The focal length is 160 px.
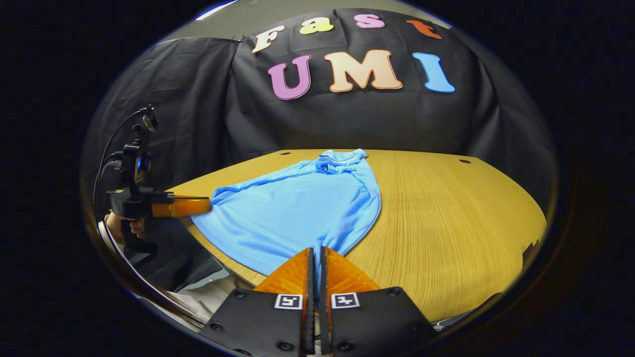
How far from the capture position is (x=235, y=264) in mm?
141

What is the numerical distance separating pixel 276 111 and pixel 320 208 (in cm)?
81.1

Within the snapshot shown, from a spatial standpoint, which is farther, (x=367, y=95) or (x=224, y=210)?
(x=367, y=95)

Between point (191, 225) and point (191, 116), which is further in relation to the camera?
point (191, 116)

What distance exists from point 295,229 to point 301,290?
0.418 feet

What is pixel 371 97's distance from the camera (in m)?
0.61

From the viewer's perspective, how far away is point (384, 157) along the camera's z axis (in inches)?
21.50

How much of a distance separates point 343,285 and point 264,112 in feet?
3.32

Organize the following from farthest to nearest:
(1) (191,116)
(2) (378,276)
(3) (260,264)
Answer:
(1) (191,116)
(3) (260,264)
(2) (378,276)

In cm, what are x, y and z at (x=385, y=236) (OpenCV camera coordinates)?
(8.1, 7.3, 16.8)

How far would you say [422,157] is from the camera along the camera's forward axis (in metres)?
0.52

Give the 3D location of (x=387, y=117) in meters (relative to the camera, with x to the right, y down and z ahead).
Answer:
(0.321, -0.346, 0.628)

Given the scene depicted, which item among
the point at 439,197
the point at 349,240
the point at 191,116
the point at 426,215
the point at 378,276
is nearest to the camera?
the point at 378,276

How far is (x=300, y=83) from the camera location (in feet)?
2.27

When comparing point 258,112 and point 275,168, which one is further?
point 258,112

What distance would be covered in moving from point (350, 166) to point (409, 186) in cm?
17.6

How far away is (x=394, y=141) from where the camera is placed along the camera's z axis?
2.180ft

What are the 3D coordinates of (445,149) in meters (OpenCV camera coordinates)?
(0.611, -0.183, 0.562)

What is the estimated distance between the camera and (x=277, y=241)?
17.3 centimetres

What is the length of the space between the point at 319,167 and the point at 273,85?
0.75 metres

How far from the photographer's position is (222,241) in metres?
0.17

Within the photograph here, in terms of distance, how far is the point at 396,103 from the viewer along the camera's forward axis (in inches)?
22.88

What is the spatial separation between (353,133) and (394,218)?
627mm
